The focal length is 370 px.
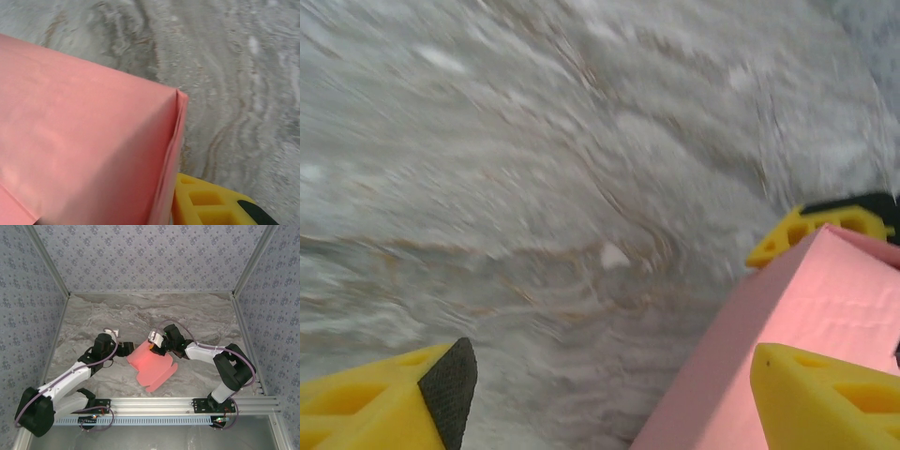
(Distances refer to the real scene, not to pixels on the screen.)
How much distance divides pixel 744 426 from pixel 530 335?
0.125 m

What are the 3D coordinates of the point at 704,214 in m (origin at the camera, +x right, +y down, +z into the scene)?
(0.084, -0.010, 0.309)

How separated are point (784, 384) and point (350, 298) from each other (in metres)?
0.191

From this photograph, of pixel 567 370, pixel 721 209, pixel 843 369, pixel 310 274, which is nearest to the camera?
pixel 843 369

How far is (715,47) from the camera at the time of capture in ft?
1.380

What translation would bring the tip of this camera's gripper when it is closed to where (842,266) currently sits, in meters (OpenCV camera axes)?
(0.091, -0.019, 0.047)

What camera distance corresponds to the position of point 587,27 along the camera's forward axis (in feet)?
1.095

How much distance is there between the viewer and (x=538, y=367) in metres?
0.205

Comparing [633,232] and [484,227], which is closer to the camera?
[484,227]

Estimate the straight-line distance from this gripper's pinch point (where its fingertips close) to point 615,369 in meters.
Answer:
0.141

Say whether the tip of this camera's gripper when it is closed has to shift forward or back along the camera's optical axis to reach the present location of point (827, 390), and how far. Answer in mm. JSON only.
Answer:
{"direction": "back", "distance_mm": 28}

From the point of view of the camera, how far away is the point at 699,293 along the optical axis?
27.4 cm

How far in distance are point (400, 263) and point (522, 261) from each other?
0.066m

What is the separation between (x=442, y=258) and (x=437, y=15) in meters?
0.184

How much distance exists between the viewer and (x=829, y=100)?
500 millimetres

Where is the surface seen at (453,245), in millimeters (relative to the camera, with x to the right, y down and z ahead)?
(-86, 11, 210)

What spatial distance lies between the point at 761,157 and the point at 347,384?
0.386m

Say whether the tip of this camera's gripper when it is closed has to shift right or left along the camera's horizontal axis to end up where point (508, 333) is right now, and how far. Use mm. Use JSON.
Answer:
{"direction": "left", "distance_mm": 55}

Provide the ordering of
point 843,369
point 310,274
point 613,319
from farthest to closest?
point 613,319
point 310,274
point 843,369

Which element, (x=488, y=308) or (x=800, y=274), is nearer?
(x=800, y=274)

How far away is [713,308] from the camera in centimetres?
27.5

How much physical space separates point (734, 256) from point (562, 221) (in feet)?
0.494

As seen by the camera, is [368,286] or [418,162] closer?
[368,286]

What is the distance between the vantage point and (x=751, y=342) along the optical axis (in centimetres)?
13.5

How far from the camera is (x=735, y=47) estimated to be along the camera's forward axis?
0.441m

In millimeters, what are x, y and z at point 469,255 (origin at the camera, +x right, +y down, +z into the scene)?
(-78, 17, 211)

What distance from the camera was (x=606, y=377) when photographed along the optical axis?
220mm
